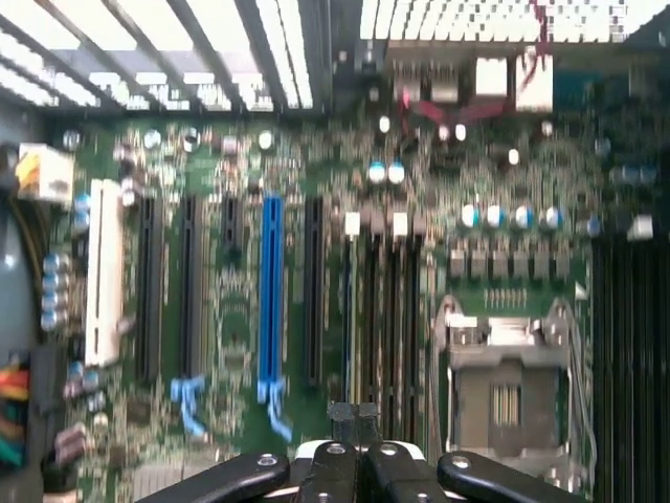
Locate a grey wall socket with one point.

no grey wall socket in view

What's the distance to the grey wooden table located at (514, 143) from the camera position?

can't see any grey wooden table

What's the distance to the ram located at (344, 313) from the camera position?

20.5 cm

